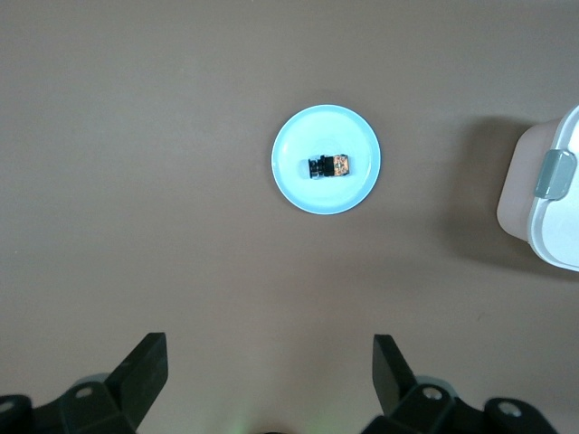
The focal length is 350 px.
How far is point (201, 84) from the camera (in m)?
0.605
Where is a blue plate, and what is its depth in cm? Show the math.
Pixel: (322, 130)
Endpoints: (271, 159), (380, 159)
Span in the image = 380 - 271 = 109 px
Physical span ~ 18.6 cm
Depth = focal length * physical span / span in the image = 350 * 18.6 / 109 = 59.7 cm
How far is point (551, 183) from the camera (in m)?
0.462
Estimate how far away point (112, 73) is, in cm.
60.6
